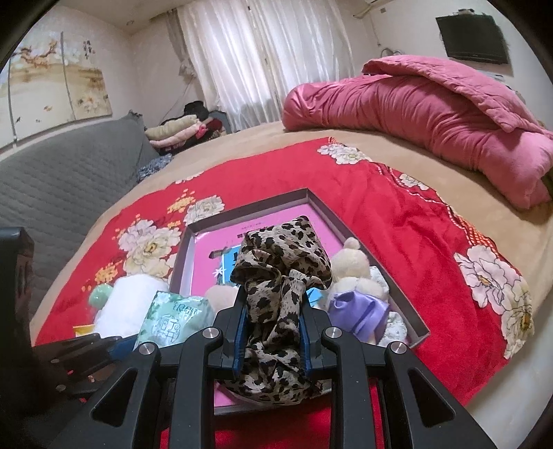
(1) I want to know how far the surface at (261, 95) is from the camera. A rough figure will do.
Solution: ~2334 millimetres
(2) Guess how far the surface at (269, 156) is from the lens. A rough figure will do.
Solution: ~659 millimetres
(3) When you look at this photo, can you tell me which of the two, the surface at (311, 76) or the surface at (110, 182), is positioned farther away from the camera that took it?
Solution: The surface at (311, 76)
(4) Identify whichever of the surface at (330, 79) and the surface at (187, 163) lies farther from the camera.
Solution: The surface at (330, 79)
(5) depth from camera for the surface at (171, 212)
A rough figure will do.
Solution: ~536 millimetres
